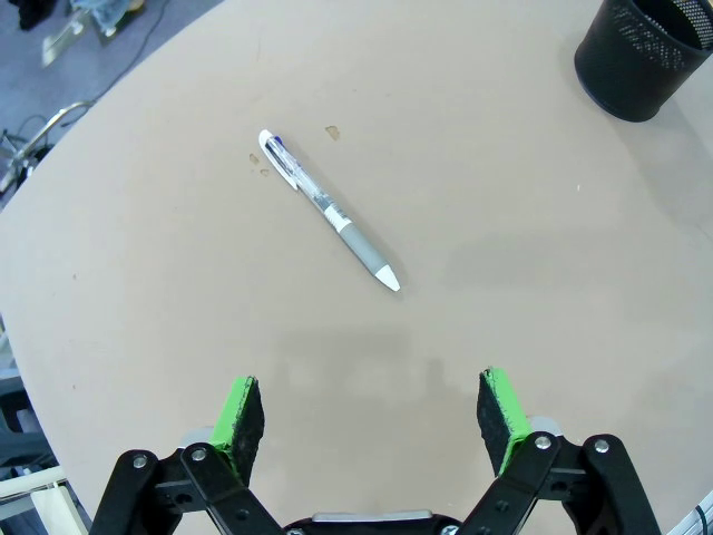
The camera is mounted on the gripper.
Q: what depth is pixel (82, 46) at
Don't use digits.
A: One thousand three hundred sixty-three millimetres.
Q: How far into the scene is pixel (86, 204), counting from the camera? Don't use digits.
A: Two hundred eighty-seven millimetres.
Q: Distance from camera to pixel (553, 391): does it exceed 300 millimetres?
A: No.
